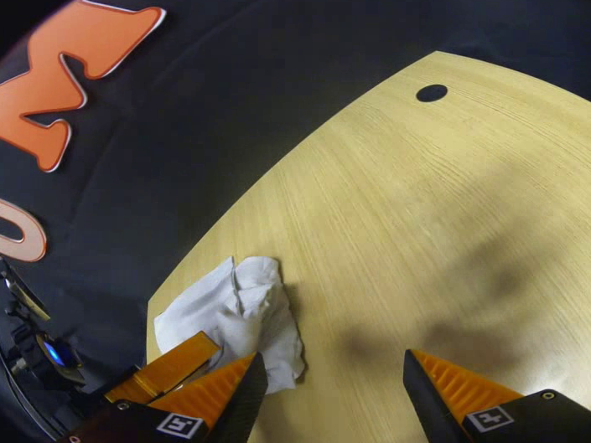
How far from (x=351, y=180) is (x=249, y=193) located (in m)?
0.281

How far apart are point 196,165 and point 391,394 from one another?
1.688 feet

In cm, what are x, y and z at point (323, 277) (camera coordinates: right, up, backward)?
(3.2, -7.5, -31.0)

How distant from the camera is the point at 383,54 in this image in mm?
400

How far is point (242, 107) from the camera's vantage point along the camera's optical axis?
430mm

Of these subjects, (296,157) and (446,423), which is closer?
(446,423)

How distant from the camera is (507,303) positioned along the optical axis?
15.0cm

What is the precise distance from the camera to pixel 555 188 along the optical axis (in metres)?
0.154

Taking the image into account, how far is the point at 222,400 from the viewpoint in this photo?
0.086 metres

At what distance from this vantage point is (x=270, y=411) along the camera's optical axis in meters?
0.256

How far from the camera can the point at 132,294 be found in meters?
0.728

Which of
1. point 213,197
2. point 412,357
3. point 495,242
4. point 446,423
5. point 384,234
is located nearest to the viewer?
point 446,423

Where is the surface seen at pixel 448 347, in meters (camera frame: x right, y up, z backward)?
(0.121, -0.114, -0.168)

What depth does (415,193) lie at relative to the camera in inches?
10.69

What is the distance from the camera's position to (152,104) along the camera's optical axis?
0.361 metres

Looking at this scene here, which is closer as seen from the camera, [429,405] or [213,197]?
[429,405]

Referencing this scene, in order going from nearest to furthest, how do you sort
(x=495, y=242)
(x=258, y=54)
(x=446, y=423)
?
(x=446, y=423) → (x=495, y=242) → (x=258, y=54)

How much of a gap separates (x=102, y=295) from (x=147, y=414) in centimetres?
85.6

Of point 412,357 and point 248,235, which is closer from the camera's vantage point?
point 412,357

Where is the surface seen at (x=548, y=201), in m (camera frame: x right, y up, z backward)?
(0.217, 0.027, -0.156)

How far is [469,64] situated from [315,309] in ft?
1.627

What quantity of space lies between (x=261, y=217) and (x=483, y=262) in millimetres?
375

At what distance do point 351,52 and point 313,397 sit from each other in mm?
590
